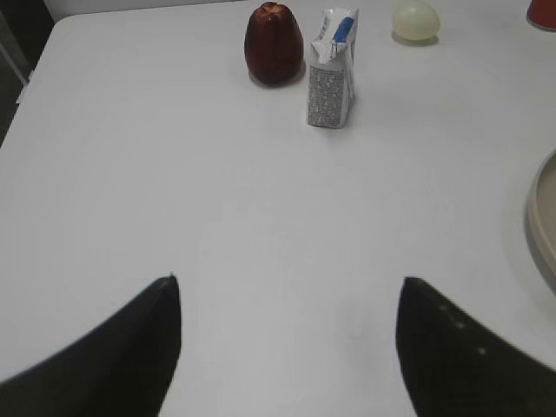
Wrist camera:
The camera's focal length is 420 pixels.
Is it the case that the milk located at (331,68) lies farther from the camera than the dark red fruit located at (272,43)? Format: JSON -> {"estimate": false}
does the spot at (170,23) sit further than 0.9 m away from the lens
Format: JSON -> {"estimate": false}
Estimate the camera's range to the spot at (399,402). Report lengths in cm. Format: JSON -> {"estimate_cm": 28.8}
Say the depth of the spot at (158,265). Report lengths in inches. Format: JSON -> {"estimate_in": 13.8}
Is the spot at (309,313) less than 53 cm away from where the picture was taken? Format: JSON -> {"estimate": true}
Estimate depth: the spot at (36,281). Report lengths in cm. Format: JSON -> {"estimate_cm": 34.3}
